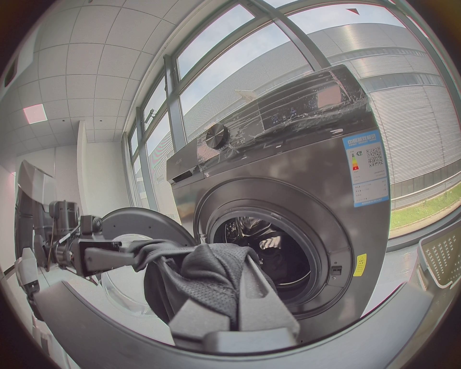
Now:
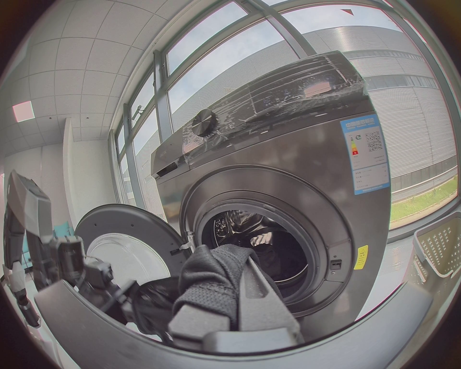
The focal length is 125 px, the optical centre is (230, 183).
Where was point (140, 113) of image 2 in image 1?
[152, 116]
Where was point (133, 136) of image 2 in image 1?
[146, 139]
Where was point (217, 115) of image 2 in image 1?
[229, 129]
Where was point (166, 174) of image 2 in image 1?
[182, 180]
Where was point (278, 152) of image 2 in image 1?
[286, 166]
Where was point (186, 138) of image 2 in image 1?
[200, 148]
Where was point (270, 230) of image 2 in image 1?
[279, 234]
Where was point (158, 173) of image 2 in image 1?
[173, 179]
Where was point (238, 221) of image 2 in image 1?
[248, 225]
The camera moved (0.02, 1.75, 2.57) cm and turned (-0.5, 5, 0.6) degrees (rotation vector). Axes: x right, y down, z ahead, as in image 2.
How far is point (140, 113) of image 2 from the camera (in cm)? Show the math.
Same point in image 1: (152, 116)
Lens distortion: too large to triangulate
Estimated depth ≈ 170.4 cm
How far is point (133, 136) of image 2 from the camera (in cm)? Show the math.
Same point in image 1: (146, 139)
Lens distortion: too large to triangulate
Estimated depth ≈ 205.2 cm
